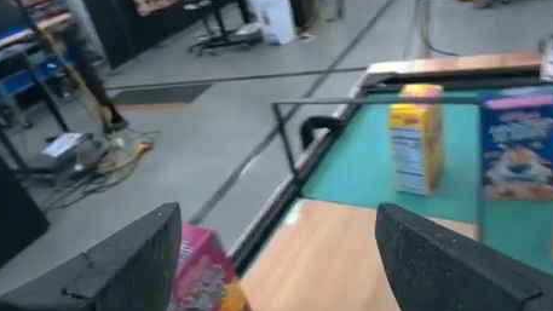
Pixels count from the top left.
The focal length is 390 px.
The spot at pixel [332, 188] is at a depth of 2ft.
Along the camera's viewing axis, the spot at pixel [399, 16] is 13ft out.
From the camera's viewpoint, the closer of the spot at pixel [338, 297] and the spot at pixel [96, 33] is the spot at pixel [338, 297].
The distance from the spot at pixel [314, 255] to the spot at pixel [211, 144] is 8ft.
